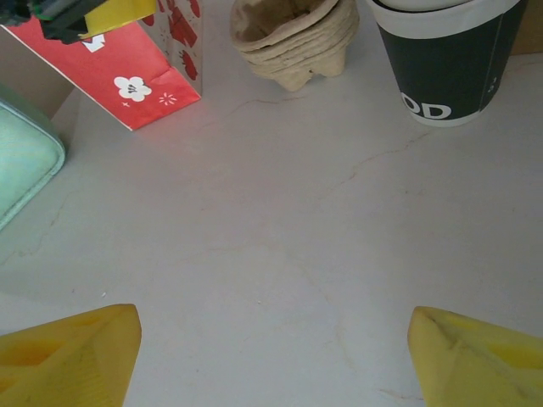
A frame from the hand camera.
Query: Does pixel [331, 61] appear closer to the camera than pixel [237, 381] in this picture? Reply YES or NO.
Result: NO
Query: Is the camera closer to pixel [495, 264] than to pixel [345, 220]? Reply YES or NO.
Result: YES
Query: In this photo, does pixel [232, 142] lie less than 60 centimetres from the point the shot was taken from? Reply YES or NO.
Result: YES
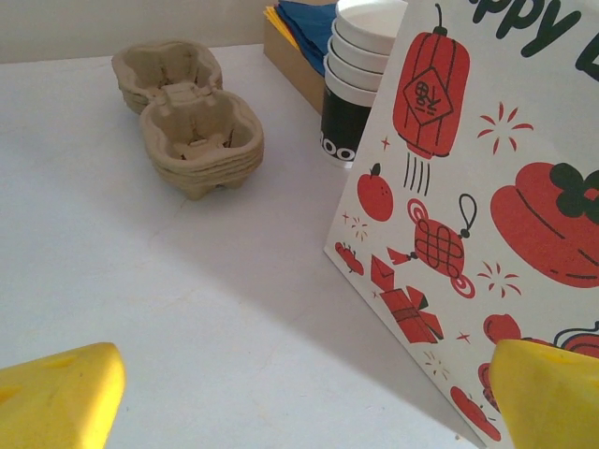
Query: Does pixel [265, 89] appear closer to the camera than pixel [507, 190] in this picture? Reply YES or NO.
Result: NO
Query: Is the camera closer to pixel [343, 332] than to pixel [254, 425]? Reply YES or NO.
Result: NO
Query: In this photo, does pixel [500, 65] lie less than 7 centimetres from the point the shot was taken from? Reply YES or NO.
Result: NO
